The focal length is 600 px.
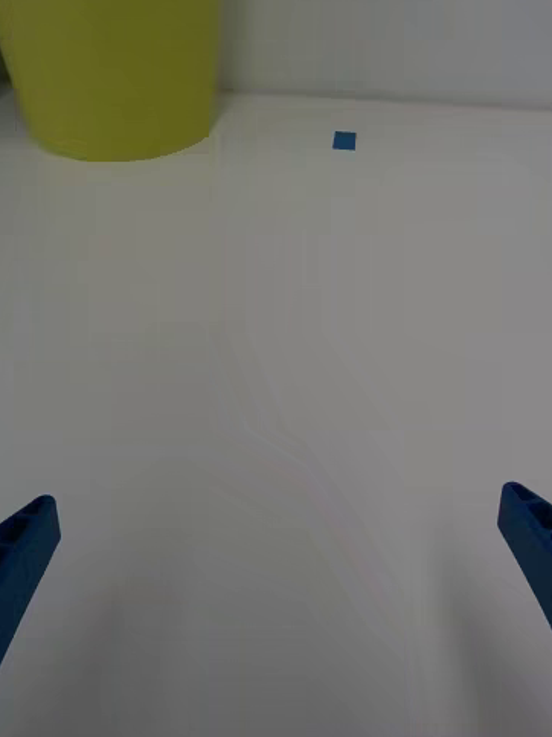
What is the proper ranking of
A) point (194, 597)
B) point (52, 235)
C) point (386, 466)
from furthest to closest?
point (52, 235) → point (386, 466) → point (194, 597)

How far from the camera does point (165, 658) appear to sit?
0.195m

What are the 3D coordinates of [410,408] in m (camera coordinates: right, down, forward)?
(0.062, 0.018, 0.277)

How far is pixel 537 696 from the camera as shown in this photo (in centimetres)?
19.0

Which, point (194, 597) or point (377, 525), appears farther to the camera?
point (377, 525)

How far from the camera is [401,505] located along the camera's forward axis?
0.239 m

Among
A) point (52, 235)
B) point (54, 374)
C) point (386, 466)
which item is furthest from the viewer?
point (52, 235)

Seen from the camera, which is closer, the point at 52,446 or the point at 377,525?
the point at 377,525

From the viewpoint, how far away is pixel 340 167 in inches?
18.23

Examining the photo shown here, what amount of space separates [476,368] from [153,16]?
0.316 meters

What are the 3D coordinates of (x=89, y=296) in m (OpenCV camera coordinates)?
(-0.104, -0.040, 0.331)

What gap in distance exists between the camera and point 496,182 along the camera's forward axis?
0.453 meters

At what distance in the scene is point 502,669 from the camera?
19.5 cm

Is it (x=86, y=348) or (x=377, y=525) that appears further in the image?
(x=86, y=348)

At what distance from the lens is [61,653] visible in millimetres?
195

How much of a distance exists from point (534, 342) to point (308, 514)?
16.2 cm

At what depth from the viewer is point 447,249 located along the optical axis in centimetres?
37.9

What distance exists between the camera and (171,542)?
22.4 centimetres

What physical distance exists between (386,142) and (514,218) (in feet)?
0.479

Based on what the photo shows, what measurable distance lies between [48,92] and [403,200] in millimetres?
270

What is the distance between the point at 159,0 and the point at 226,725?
1.356ft

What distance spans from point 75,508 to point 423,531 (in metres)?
0.133

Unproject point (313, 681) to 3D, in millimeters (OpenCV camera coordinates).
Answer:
(12, 98, 191)
